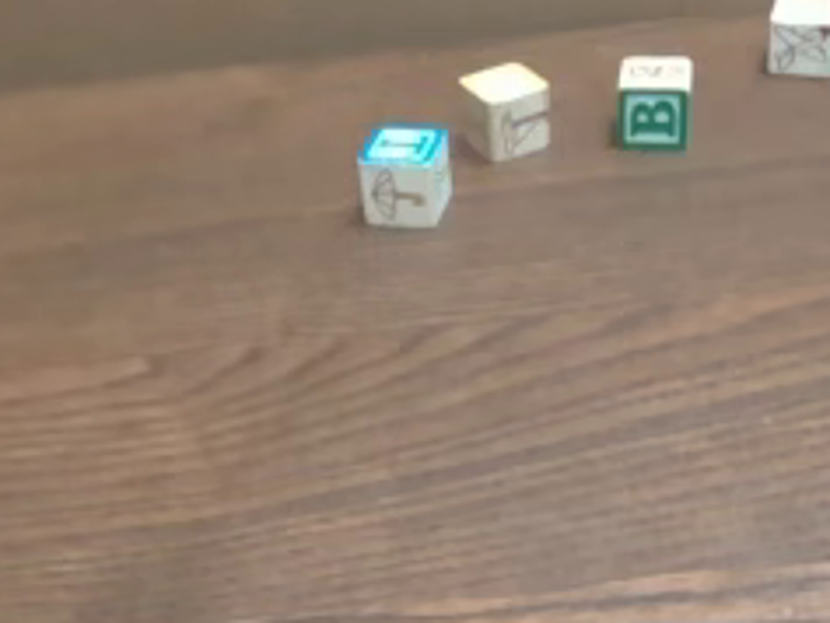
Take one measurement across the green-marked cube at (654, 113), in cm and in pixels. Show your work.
Physical size: about 4.0 cm
Opposite edges: (654, 57), (654, 148)
Apparent size = 148 - 57 = 91 px
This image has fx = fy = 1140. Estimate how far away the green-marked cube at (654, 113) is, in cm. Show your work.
Distance from the camera = focal length * physical size / apparent size = 1140 * 4.0 / 91 = 50.1 cm
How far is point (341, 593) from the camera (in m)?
0.306
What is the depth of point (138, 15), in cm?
64.2
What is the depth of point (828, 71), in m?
0.544
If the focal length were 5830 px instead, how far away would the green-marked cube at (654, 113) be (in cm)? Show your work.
Distance from the camera = focal length * physical size / apparent size = 5830 * 4.0 / 91 = 256.3 cm
